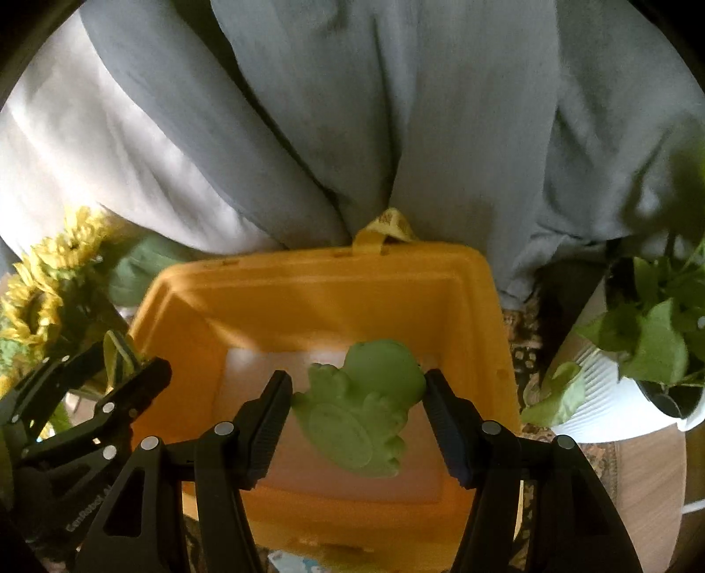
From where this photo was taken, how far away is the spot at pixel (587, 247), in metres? ~0.223m.
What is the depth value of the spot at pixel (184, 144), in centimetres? ~13.7cm.
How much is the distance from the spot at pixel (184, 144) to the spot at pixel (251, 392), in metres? ~0.256m.
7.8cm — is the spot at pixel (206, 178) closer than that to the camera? Nope.
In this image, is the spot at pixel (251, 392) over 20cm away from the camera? Yep.
